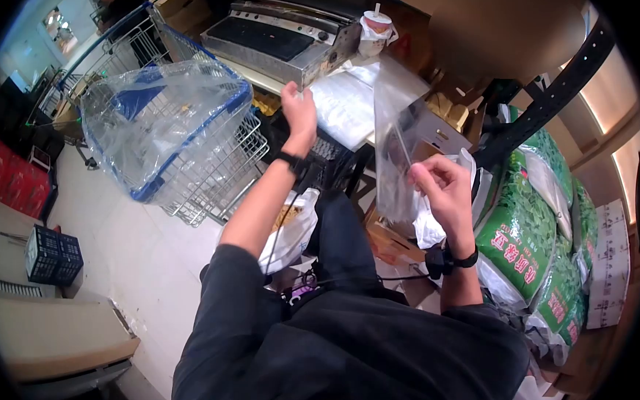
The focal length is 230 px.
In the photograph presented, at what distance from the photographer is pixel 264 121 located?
86.0 centimetres

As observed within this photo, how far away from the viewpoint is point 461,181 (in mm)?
264

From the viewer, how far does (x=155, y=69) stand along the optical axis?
0.465 m

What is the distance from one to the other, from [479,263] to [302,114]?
2.360 ft

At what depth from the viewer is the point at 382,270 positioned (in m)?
1.227

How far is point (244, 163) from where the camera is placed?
2.274 ft

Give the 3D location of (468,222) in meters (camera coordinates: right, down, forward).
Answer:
(0.212, 0.031, 0.270)

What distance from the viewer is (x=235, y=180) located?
0.703 meters

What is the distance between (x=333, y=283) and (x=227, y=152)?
46.0cm

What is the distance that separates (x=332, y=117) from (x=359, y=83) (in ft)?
0.511

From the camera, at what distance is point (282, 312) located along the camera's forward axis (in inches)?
22.86

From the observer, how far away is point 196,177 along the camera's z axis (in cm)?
51.5

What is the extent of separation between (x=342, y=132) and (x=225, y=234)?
374 mm

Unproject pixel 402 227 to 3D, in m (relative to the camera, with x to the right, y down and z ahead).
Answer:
(0.336, 0.112, 0.875)

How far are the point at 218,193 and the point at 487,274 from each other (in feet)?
3.141

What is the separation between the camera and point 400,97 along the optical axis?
1.972 ft

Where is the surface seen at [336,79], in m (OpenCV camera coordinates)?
(0.051, -0.355, 0.600)
